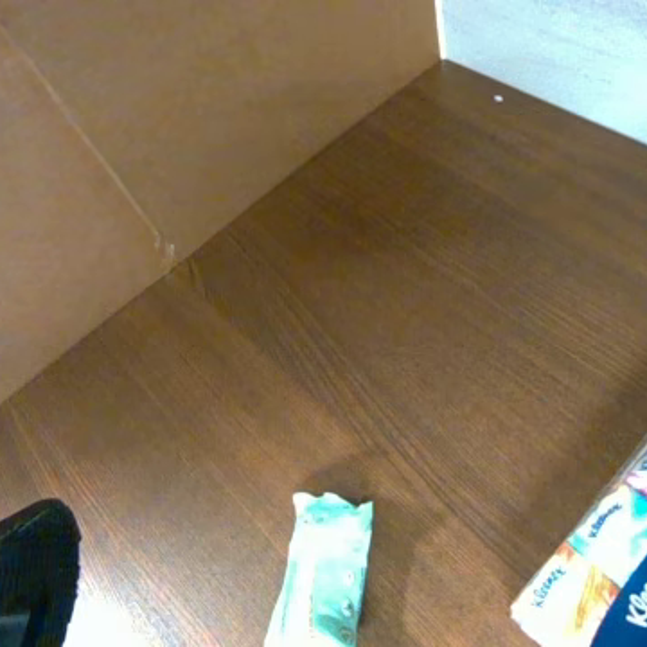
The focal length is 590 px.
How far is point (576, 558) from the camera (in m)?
0.352
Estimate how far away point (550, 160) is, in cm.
61.4
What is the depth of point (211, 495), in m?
0.472
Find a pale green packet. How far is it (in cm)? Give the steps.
Location: (322, 592)
Opposite edges: (288, 568), (364, 580)
Span in pixels = sqrt((364 - 288)**2 + (580 - 568)**2) = 77 px
Actual span ~ 5.3 cm
Distance from the camera = focal length * actual span / span in pixels = 590 * 5.3 / 77 = 40.6 cm
